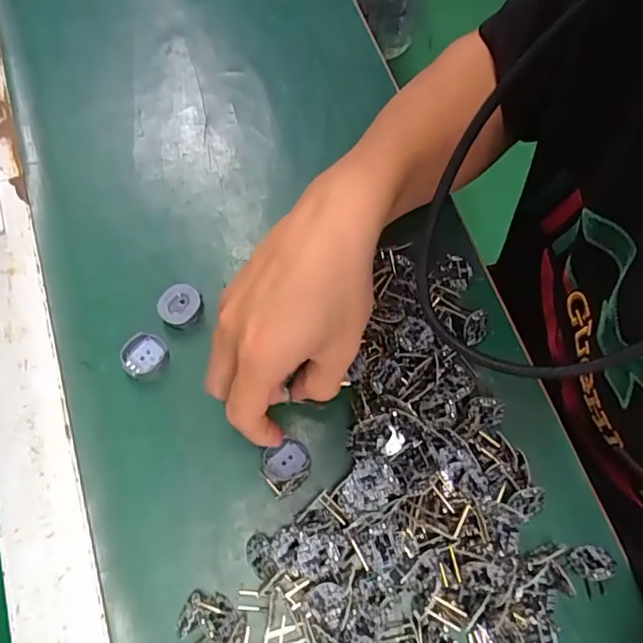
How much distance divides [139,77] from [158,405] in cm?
26.2

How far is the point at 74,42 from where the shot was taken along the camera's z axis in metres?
0.46

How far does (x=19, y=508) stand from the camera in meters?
0.31

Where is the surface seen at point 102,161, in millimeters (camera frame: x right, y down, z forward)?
(-165, -120, 404)

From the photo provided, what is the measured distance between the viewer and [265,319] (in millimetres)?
256

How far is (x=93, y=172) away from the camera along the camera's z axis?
40.1 centimetres

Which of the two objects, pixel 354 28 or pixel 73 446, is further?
pixel 354 28

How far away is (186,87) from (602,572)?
440 mm

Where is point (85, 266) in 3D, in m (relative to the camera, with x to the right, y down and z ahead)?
(-0.163, -0.038, 0.371)

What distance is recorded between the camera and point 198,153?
1.340 ft

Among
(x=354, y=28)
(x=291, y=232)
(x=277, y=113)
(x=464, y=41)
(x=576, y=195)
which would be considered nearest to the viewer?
(x=291, y=232)

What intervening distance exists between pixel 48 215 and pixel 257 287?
0.21m

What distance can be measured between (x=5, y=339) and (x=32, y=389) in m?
0.04

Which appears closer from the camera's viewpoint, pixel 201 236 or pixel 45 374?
pixel 45 374

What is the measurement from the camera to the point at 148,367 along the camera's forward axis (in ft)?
1.12

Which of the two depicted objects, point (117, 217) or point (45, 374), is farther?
point (117, 217)

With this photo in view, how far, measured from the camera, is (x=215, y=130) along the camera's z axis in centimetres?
41.3

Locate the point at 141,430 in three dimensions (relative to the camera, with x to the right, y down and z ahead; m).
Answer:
(-0.112, 0.068, 0.333)

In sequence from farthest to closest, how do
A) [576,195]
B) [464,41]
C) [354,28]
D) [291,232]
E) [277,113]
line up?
[354,28], [277,113], [464,41], [576,195], [291,232]

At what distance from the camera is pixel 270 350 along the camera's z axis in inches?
10.09

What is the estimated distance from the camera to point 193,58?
43.5cm

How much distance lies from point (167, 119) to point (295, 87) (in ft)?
0.35

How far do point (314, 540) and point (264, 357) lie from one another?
4.34 inches
